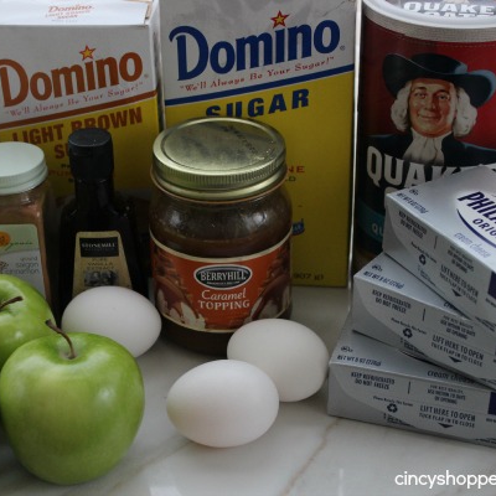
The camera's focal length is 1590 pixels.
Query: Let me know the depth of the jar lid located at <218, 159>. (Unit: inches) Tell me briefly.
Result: 33.5 in.
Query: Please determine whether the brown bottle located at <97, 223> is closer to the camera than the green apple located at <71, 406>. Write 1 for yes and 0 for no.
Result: 0
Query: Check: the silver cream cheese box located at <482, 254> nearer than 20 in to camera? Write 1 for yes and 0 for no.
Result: 0
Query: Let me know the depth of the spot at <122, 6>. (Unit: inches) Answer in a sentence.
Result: It's about 35.4 in away.
